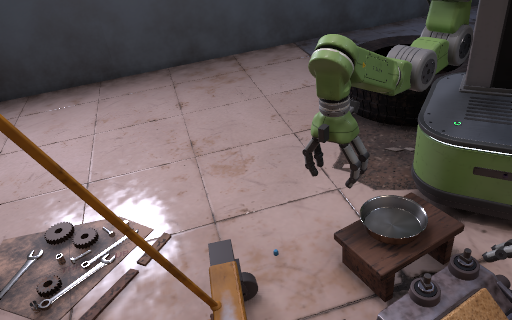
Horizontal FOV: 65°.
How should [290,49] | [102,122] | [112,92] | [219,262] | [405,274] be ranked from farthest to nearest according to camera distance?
[290,49] → [112,92] → [102,122] → [405,274] → [219,262]

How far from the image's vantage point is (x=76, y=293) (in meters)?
1.040

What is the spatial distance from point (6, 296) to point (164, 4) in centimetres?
172.3

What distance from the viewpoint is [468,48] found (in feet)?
3.366

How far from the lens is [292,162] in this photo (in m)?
1.439

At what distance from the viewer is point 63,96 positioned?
7.356 feet

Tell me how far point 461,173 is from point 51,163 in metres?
0.947

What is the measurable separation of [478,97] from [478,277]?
648 millimetres

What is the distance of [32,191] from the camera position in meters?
1.472

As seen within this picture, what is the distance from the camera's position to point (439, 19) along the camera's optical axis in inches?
38.54

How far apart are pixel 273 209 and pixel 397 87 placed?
0.535 metres

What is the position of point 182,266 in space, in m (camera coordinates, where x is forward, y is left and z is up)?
(1.082, 0.197, -0.285)

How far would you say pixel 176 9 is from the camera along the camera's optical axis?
7.519 feet

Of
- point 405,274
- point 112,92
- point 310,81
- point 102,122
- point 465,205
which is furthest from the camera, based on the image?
point 112,92

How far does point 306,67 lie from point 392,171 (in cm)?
103.1

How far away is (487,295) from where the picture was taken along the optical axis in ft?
2.129

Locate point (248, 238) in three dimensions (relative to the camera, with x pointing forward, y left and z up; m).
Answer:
(1.143, 0.021, -0.222)

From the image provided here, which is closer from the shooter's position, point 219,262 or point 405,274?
point 219,262

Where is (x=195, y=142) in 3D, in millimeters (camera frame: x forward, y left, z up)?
(1640, 245, 71)

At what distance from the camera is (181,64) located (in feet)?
8.058

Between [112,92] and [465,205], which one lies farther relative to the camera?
[112,92]

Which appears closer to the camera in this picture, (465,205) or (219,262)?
(219,262)

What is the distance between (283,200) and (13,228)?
872 mm
